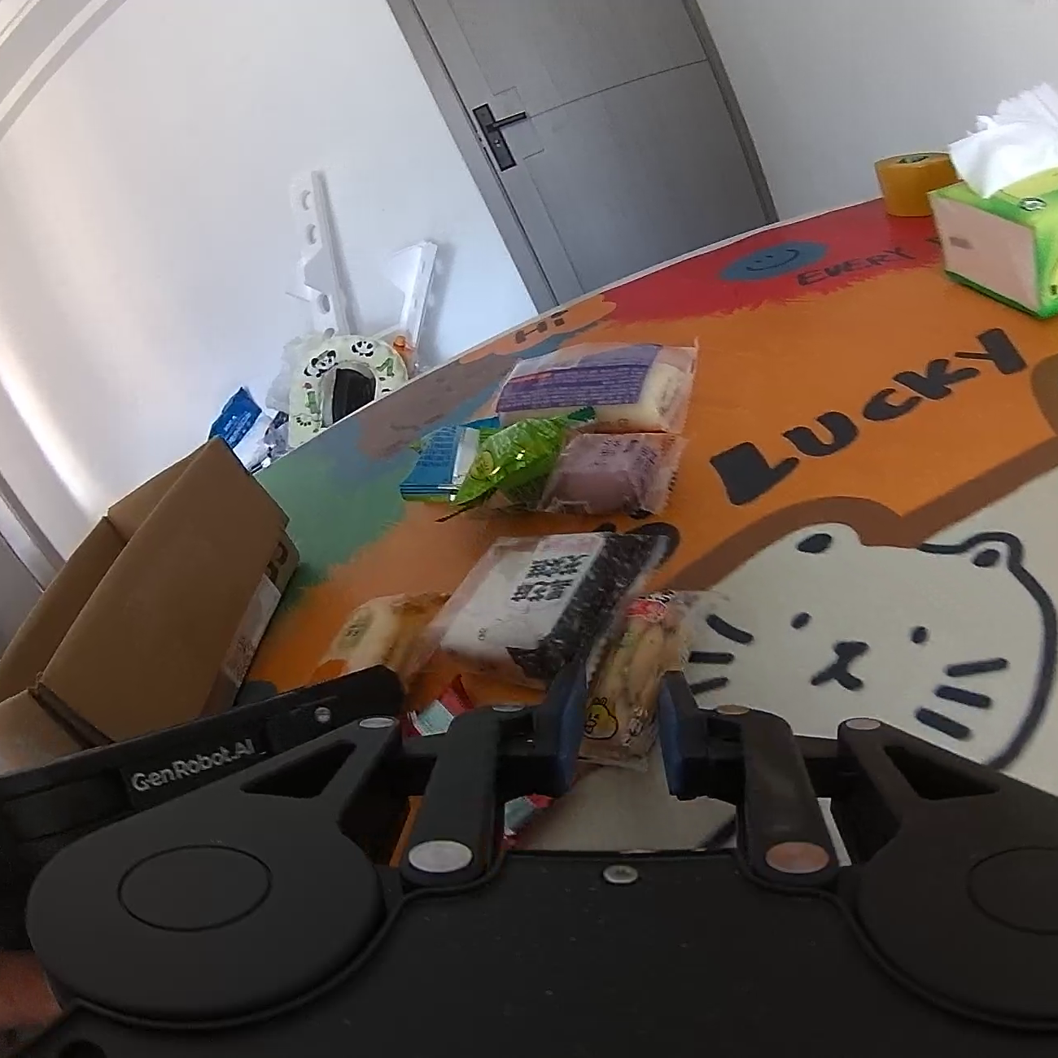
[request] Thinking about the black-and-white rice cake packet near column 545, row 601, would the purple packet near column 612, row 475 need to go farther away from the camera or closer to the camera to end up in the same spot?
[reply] Closer.
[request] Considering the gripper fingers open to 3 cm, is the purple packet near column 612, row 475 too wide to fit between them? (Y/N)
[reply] Y.
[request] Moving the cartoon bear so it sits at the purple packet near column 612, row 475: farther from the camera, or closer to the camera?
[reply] Farther.
